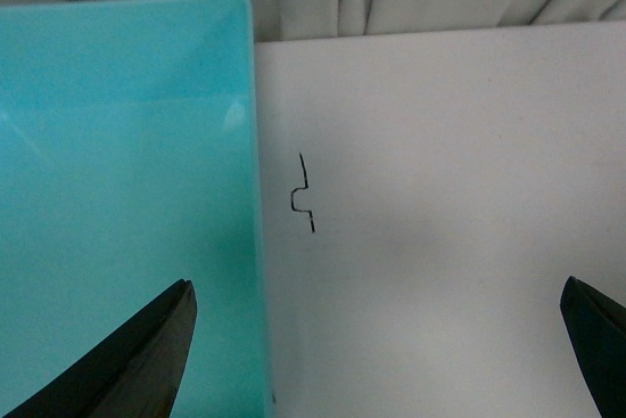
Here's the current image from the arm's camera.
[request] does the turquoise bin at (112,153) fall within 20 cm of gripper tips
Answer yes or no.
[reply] No
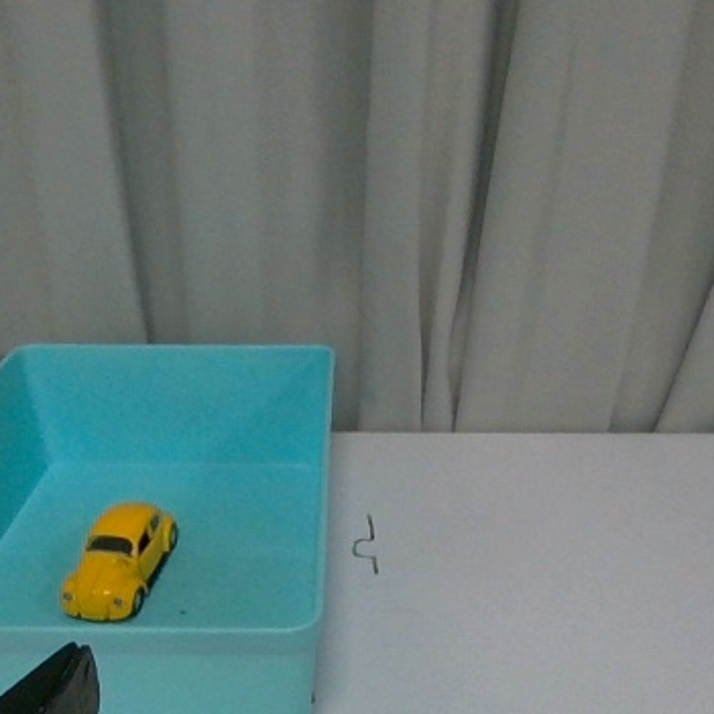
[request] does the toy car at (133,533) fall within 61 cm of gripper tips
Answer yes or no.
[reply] Yes
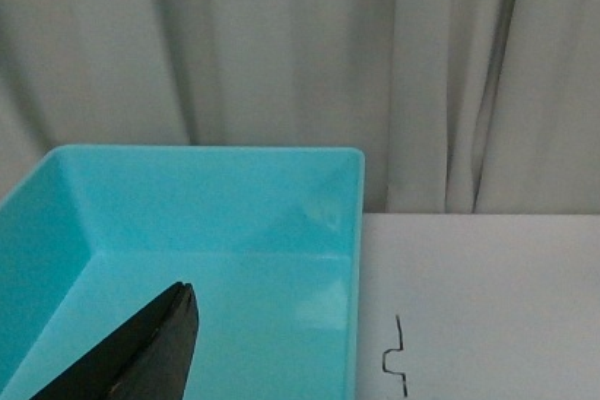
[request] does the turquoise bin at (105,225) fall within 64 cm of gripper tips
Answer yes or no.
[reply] Yes
